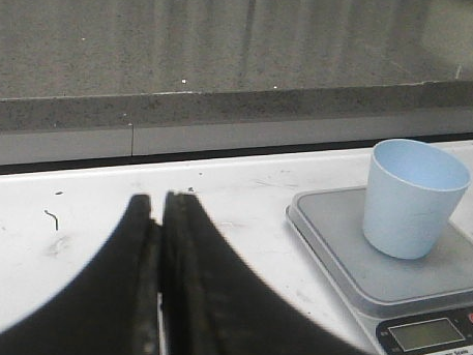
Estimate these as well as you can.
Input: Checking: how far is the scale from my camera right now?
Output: 41.0 cm or so.
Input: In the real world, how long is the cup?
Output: Around 10.0 cm long.
